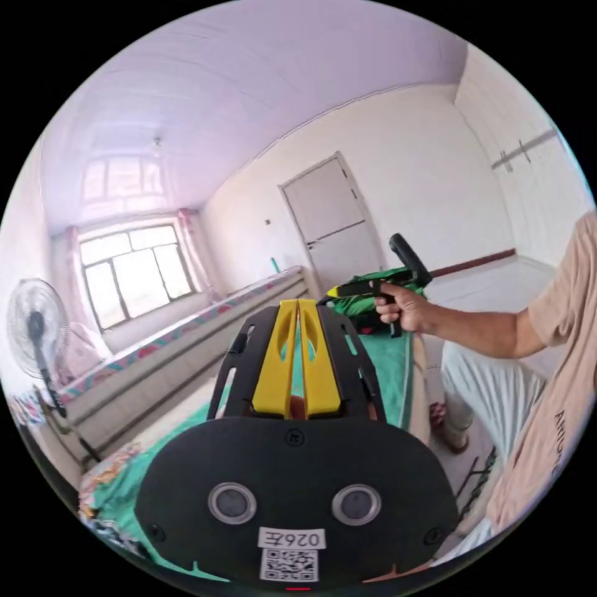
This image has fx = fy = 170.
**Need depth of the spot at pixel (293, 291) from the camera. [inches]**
161 in

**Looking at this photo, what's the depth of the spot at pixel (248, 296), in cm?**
294 cm

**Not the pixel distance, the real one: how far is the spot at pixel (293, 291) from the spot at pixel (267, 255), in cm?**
140 cm

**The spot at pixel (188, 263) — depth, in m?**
4.83 m

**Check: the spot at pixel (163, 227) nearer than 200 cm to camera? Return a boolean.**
false

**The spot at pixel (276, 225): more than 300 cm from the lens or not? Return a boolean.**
true

